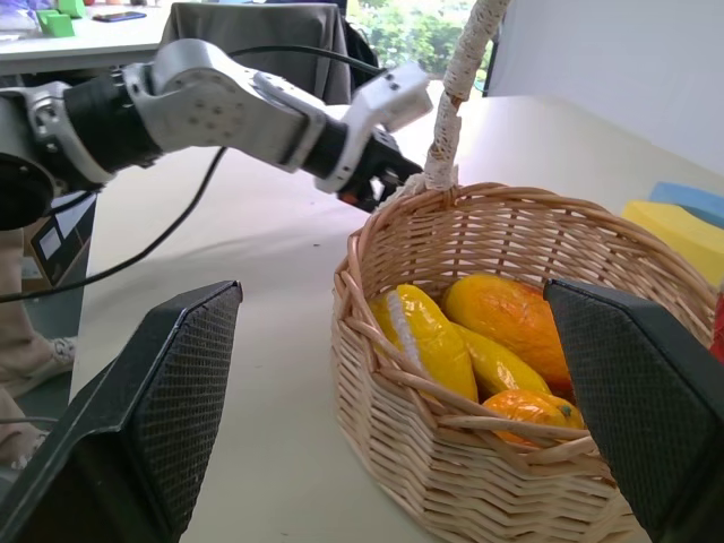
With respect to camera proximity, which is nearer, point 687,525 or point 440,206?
point 687,525

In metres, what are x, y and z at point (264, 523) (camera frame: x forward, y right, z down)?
(0.206, -0.043, 0.118)

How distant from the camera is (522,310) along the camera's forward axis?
0.267 metres

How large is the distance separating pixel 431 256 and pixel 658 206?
25.4 cm

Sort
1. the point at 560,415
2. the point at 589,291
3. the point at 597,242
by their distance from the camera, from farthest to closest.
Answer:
the point at 597,242, the point at 560,415, the point at 589,291

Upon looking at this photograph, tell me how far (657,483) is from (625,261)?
23.3cm

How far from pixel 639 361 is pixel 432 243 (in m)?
0.231

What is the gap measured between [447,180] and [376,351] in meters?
0.139

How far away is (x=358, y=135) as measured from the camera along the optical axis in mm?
312

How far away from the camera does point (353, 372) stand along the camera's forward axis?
0.205m

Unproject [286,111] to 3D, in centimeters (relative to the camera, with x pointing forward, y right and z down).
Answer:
(28.7, -4.5, -10.3)

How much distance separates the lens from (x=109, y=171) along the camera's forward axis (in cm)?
28.5

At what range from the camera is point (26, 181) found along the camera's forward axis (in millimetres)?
259

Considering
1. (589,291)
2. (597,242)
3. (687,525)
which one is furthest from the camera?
(597,242)

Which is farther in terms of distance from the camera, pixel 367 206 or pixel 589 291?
pixel 367 206

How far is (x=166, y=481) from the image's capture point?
0.210ft

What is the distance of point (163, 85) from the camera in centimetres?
25.7

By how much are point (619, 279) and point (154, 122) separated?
30.0 centimetres

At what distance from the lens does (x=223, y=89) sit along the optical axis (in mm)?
265

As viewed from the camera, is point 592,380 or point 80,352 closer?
point 592,380

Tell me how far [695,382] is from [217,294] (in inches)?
3.22

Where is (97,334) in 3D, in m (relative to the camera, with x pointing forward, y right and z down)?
(0.294, -0.171, 0.042)

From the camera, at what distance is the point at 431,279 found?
0.313m
